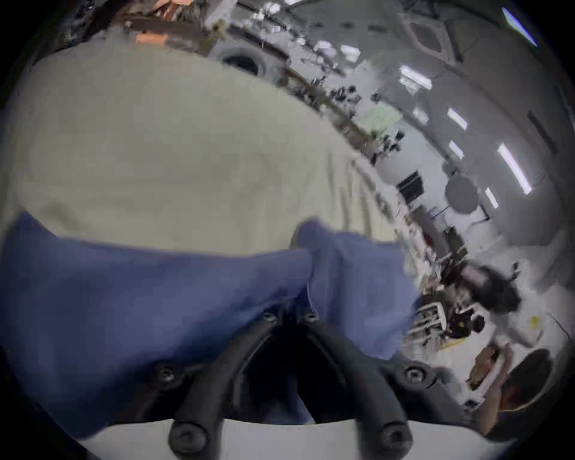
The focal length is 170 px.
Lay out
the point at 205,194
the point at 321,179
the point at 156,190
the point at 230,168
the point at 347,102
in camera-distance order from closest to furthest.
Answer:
the point at 156,190 < the point at 205,194 < the point at 230,168 < the point at 321,179 < the point at 347,102

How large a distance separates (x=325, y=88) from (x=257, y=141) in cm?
721.3

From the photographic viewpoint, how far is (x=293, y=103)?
1.988 ft

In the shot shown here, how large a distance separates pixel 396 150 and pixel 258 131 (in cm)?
427.4

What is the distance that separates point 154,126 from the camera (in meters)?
0.119

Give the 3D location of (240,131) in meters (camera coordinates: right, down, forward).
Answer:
(-0.066, -0.139, 0.208)

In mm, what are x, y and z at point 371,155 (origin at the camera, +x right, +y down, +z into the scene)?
(2069, -1857, 3668)

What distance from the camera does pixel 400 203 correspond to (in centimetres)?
58.9

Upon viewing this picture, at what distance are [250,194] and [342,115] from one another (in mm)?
1989

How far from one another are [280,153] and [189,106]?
0.500 feet

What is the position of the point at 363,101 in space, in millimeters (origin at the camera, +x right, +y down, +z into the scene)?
(2958, -5042, 5026)

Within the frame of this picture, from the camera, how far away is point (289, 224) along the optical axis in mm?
183

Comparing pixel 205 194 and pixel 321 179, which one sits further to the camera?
pixel 321 179

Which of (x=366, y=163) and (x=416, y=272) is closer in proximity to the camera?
(x=416, y=272)

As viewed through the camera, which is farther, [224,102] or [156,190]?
[224,102]

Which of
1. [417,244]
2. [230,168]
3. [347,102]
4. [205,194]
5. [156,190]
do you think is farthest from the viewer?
[347,102]

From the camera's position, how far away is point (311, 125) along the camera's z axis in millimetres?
503

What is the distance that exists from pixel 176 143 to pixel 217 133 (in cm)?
6.2

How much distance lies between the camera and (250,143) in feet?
0.674

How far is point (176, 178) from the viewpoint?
0.387 feet

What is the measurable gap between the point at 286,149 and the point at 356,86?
7151 millimetres

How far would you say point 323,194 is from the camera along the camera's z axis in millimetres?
261

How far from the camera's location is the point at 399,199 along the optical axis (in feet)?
1.966
